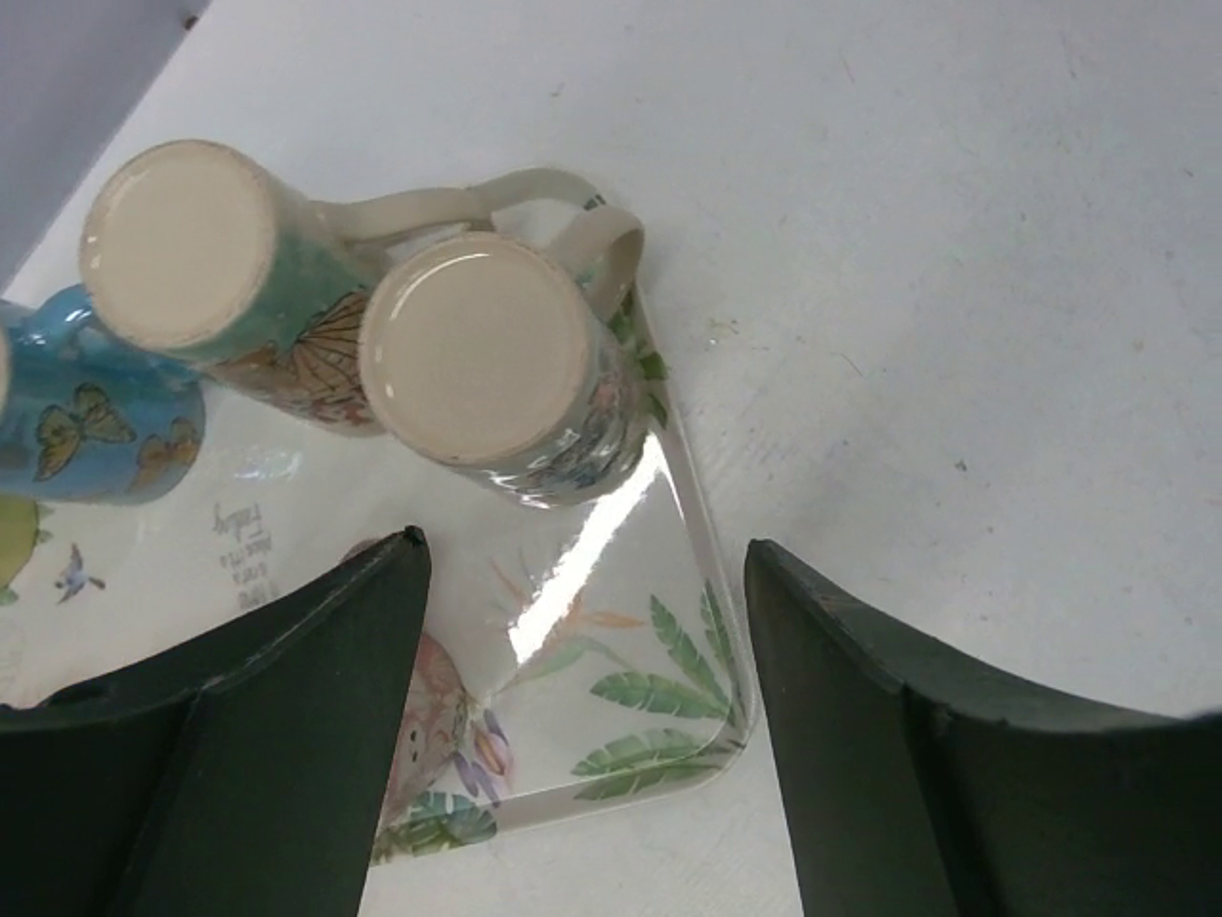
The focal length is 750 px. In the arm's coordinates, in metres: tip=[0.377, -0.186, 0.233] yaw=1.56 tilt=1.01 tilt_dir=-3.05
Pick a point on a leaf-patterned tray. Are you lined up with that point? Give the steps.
Leaf-patterned tray: at (592, 631)
Where the gripper would land if lowered vertically: (673, 553)
Offset right in the image ≈ -0.039 m
Offset up in the image ≈ -0.037 m
Image right, in the arm's axes = (cos(yaw), sin(yaw)) = (cos(1.56), sin(1.56)) = (0.011, 1.000)
Image up, in the arm's axes = (-sin(yaw), cos(yaw)) = (-1.000, 0.011)
Move = offset right × image right + offset up × image up = -0.039 × (0.011, 1.000) + (-0.037) × (-1.000, 0.011) = (0.037, -0.039) m
New position = tip + move = (0.377, -0.186) + (0.037, -0.039) = (0.414, -0.225) m
Distance to move = √(0.037² + (-0.039)²) = 0.054 m
Lined up (within 0.02 m)? 0.054 ≥ 0.02, so no
